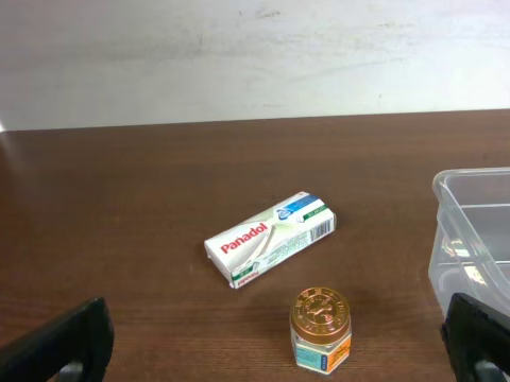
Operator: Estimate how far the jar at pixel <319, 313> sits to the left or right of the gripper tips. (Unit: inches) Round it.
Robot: Roughly 1 inch to the right for the jar at pixel <319, 313>.
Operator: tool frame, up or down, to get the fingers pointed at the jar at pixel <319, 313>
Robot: For pointing at the jar at pixel <319, 313>, the required vertical shift in gripper coordinates is down.
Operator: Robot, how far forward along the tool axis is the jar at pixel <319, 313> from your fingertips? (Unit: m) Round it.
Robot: Approximately 0.10 metres.
